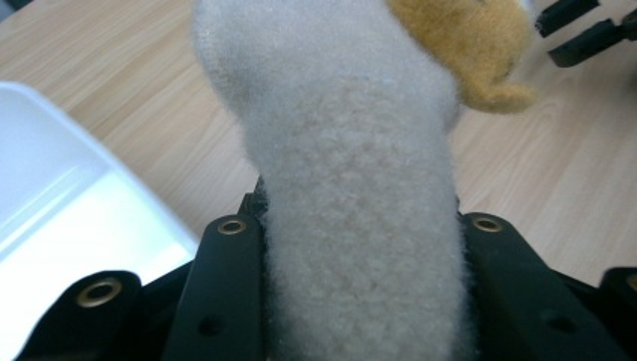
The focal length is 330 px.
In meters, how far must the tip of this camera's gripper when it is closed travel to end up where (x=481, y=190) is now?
0.20

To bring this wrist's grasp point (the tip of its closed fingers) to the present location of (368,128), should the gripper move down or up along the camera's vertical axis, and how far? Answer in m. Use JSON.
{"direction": "up", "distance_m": 0.018}

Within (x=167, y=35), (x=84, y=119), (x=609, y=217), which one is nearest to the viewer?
(x=609, y=217)

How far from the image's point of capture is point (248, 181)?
27.0 centimetres

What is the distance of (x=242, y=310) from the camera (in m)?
0.06

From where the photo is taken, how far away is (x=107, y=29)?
33.2 cm

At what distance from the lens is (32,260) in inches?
9.67

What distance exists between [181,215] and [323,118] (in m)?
0.22

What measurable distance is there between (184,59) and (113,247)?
186 millimetres

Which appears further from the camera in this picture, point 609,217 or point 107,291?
point 609,217

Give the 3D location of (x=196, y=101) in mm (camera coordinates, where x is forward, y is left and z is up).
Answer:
(300, 112, 72)

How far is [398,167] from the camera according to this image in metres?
0.07

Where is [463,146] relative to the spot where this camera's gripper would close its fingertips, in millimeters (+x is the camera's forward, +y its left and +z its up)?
(172, -118, 36)

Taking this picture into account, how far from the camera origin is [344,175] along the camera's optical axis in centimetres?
6.9

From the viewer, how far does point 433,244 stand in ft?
0.21

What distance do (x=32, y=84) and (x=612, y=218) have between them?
524 millimetres

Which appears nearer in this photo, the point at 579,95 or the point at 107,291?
the point at 107,291

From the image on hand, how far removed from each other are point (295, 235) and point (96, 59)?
13.83 inches

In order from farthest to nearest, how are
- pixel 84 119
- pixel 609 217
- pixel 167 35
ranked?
pixel 167 35 > pixel 84 119 > pixel 609 217

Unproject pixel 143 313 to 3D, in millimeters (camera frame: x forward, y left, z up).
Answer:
(65, 35, -27)

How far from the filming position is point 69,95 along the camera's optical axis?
30.0 cm

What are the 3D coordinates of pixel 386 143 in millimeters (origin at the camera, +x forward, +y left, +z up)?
(72, -15, 8)

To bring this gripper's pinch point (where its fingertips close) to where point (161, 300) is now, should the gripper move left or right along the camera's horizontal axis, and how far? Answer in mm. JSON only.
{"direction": "left", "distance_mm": 44}

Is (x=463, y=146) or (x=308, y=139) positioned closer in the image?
(x=308, y=139)

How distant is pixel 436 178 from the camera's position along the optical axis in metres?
0.07

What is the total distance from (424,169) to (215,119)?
0.25 metres
